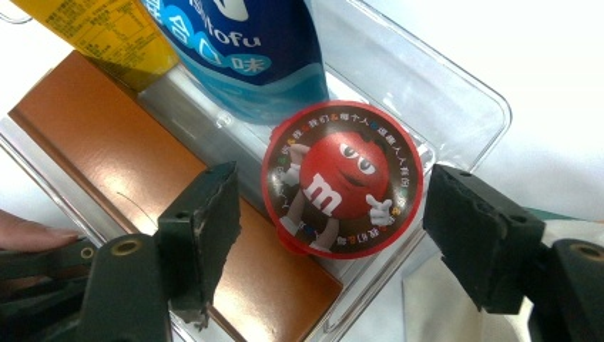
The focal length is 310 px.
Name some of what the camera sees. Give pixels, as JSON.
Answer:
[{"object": "clear tray", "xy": [455, 91]}]

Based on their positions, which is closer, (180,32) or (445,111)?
(180,32)

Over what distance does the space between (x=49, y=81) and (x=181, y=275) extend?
154mm

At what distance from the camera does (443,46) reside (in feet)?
0.71

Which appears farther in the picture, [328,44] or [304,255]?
[328,44]

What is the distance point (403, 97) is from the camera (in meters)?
0.21

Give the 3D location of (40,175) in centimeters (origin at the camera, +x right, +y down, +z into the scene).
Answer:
(-12.7, 0.3, 14.9)

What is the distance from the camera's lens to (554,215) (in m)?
0.19

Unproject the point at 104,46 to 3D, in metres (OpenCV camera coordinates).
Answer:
(-0.108, -0.068, 0.169)

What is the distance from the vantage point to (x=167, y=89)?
0.22 m

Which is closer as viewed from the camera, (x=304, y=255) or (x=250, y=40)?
(x=250, y=40)

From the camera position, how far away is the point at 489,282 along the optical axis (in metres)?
0.07

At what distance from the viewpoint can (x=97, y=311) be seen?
0.161 ft

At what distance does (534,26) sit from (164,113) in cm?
26.7

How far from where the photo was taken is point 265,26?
3.29 inches

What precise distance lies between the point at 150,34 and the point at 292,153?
14.3cm

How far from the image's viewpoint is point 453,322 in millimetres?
160

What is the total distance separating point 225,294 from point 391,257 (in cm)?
10.3
